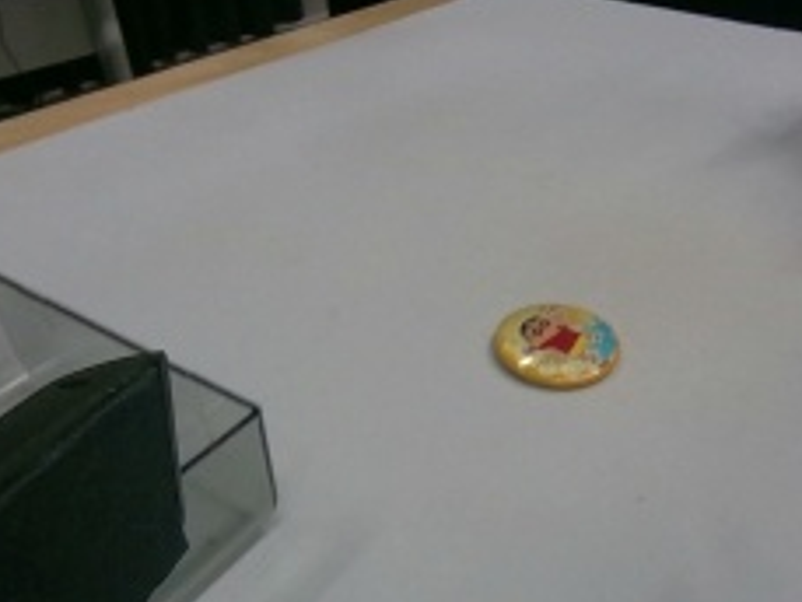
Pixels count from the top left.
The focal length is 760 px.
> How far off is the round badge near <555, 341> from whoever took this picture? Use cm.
The round badge near <555, 341> sits 26.7 cm from the camera.
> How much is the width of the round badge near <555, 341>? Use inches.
The real width of the round badge near <555, 341> is roughly 1.7 in.
